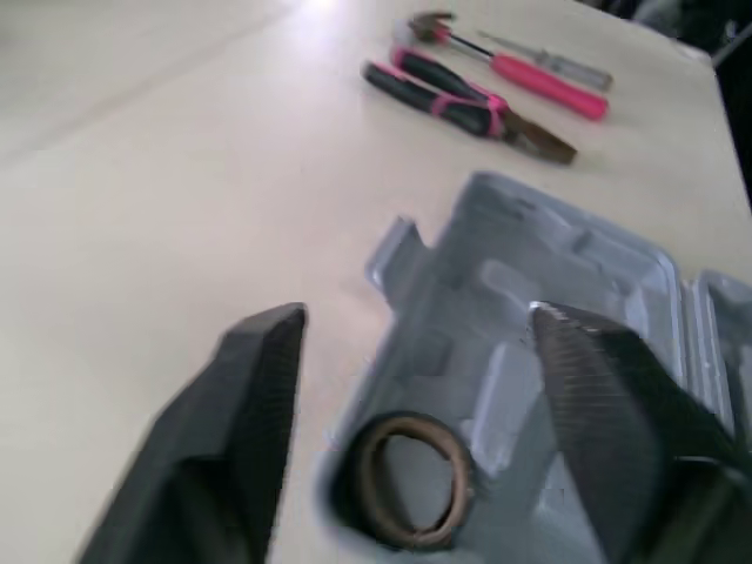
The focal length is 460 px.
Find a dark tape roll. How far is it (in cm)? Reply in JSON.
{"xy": [388, 525], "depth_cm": 13.8}
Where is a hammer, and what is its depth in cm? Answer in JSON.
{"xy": [427, 28], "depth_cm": 38.8}
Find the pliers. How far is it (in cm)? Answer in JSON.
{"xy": [461, 102], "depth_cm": 31.2}
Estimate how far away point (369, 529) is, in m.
0.136
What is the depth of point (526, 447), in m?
0.172
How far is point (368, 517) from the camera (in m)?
0.138
